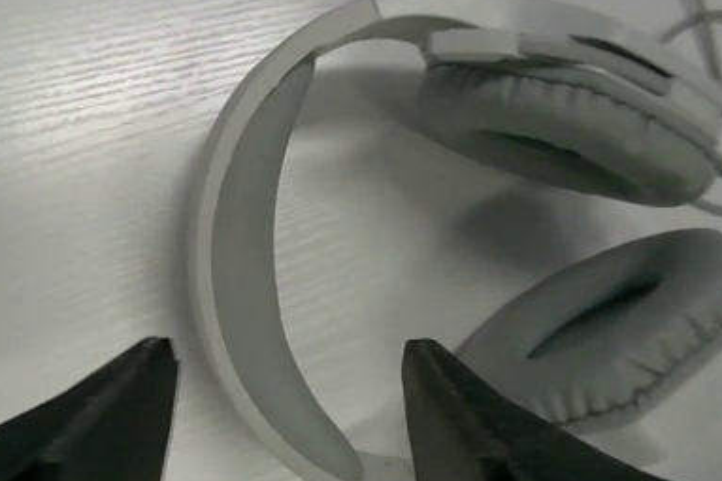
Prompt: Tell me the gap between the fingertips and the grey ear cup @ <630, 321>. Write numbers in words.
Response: fourteen centimetres

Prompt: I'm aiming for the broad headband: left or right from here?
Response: right

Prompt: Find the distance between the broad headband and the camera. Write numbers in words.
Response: twenty-four centimetres

